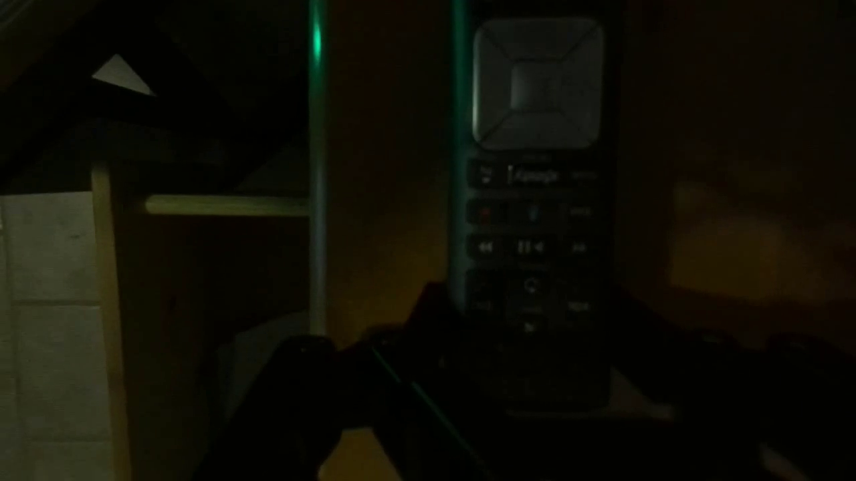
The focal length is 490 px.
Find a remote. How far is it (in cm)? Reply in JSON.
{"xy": [536, 45], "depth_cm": 13.1}
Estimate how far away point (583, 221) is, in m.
0.139
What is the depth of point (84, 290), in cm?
103.1
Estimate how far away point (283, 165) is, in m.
0.888
